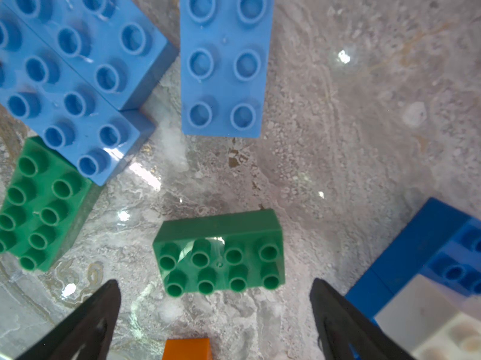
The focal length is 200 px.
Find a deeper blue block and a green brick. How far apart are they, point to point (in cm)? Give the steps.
Deeper blue block: at (226, 29), depth ≈ 6.9 cm
Green brick: at (222, 251), depth ≈ 9.7 cm
Offset in the image plane ≈ 8.1 cm
Depth offset = 9.7 - 6.9 = 2.8 cm
Total distance = √(offset in the image plane² + depth offset²) = √(8.1² + 2.8²) = 8.6 cm
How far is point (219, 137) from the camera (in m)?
0.101
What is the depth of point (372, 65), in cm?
8.8
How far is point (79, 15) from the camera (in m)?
0.070
